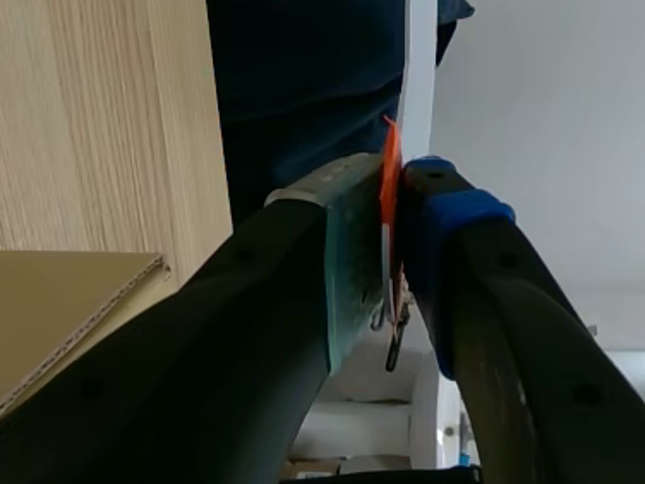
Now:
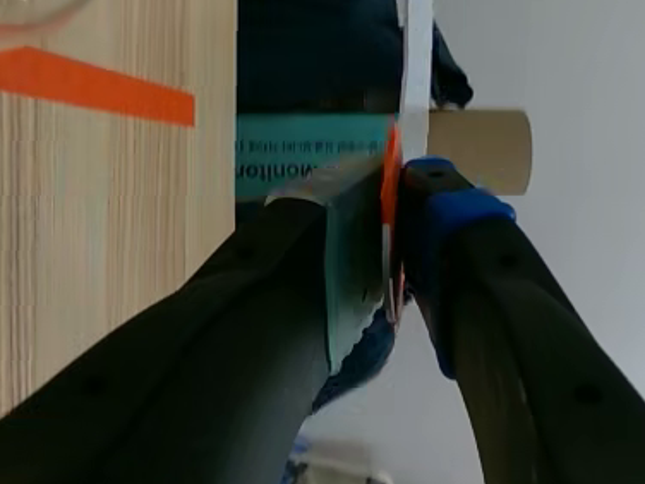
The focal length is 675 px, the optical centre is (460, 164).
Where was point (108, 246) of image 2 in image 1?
[53, 24]
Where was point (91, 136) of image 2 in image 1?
out of view
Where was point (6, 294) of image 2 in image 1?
out of view
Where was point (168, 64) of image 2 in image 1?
out of view
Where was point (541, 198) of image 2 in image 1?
out of view
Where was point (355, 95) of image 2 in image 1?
out of view
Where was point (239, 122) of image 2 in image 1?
out of view
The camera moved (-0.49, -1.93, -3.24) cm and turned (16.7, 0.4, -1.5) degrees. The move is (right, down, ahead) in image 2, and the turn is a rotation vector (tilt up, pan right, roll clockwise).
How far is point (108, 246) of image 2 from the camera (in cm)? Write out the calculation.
Same point in image 1: (53, 24)
Lens distortion: small
Without the rotation = (53, 24) rotated by (-16.7, -0.4, 1.5) degrees = (56, 212)
Shift in x = 56 - 108 = -52 px
Pixels from centre = 56 - 460 = -404 px
Depth = (focal length · move right - pixels from centre · move ahead) / shift = (675 · (-0.49) - (-404) · (-3.24)) / (-52) = (-330.75 - 1308.96) / (-52) = -1639.71 / (-52) = 31.5 cm
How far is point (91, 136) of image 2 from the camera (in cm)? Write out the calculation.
Same point in image 1: out of view, so can't triangulate
Estimated depth ≈ 29.5 cm
